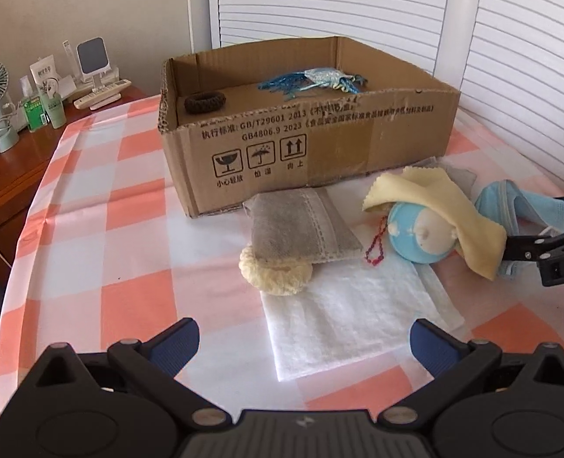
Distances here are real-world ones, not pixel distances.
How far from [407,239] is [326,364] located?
0.087 m

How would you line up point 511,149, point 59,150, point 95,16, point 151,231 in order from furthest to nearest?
point 95,16 > point 59,150 > point 511,149 > point 151,231

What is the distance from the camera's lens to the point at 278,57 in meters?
0.407

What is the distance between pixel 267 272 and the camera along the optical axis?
18.1 cm

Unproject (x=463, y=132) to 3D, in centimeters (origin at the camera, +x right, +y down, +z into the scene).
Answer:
(21.9, -12.1, 34.1)

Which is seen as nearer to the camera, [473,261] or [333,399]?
[333,399]

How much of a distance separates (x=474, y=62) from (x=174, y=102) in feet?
1.408

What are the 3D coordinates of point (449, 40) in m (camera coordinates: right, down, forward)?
(0.251, -0.296, 0.391)

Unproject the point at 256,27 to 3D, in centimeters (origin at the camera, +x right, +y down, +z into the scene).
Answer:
(-7.7, -54.2, 75.1)

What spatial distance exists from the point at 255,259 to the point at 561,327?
0.217 meters

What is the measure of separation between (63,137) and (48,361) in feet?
1.437

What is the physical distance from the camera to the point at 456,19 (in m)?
0.361

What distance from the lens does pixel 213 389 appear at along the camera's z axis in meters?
0.154

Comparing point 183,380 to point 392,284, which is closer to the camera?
point 183,380

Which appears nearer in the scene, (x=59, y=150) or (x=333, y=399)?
(x=333, y=399)

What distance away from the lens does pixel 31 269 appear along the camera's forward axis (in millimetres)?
208

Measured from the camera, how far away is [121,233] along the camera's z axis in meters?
0.238

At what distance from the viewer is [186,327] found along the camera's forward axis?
126 millimetres

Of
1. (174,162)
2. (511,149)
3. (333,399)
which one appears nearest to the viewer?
(333,399)

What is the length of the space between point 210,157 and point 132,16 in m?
0.861

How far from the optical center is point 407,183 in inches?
7.22

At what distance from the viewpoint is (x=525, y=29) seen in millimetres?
288

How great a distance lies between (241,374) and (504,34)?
1.698ft
